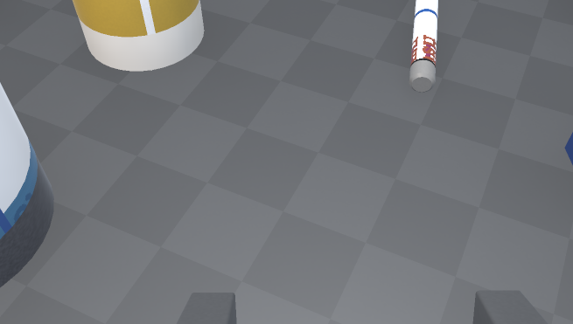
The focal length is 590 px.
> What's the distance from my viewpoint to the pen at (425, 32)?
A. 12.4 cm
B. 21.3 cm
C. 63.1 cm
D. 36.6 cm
B. 21.3 cm
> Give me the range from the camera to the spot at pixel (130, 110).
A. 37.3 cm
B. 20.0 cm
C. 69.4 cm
B. 20.0 cm
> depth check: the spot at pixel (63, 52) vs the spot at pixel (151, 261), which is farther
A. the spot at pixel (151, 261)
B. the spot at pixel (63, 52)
B. the spot at pixel (63, 52)
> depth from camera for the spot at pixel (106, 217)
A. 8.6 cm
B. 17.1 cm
B. 17.1 cm
